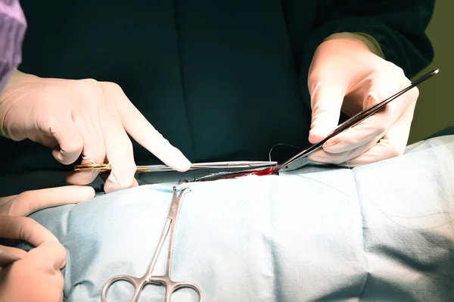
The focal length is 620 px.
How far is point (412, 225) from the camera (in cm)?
46.6
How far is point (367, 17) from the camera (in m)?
0.64
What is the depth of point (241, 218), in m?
0.48
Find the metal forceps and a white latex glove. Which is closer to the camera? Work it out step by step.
Metal forceps: at (354, 121), depth ≈ 51.2 cm
White latex glove: at (355, 94), depth ≈ 59.8 cm
Comparison: 51.2 < 59.8
Closer: metal forceps
